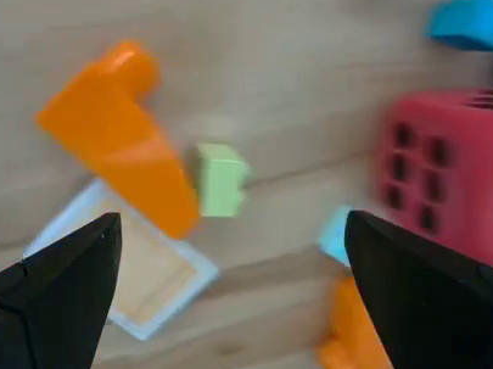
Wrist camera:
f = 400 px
Input: Rotate the picture 90 degrees clockwise. Does the red block at [483, 156] end up below or above the orange block at [94, 117]?
Output: Below.
Input: Suppose the orange block at [94, 117] moved straight down the image without any sideways drift. Would it end up in the right half of the frame?
Output: No.
Input: If the red block at [483, 156] were slid straight up to the top edge of the photo, would it still be in the right half?
Output: Yes.
